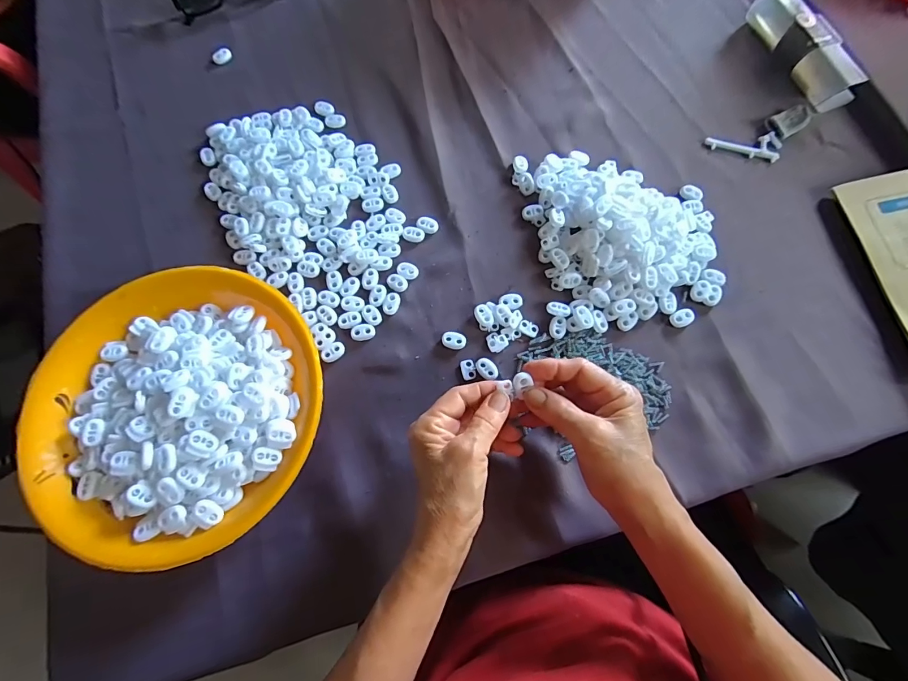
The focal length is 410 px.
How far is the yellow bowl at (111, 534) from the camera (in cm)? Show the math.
Edges: (17, 424), (319, 422)
Real size ~ 25.6 cm
Size in pixels = sqrt((319 - 17)**2 + (424 - 422)**2) = 302 px
Depth = focal length * real size / size in pixels = 410 * 25.6 / 302 = 34.8 cm
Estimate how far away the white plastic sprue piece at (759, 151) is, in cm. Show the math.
Edges: (704, 139), (779, 155)
Real size ~ 8.3 cm
Size in pixels = sqrt((779 - 704)**2 + (155 - 139)**2) = 77 px
Depth = focal length * real size / size in pixels = 410 * 8.3 / 77 = 44.2 cm
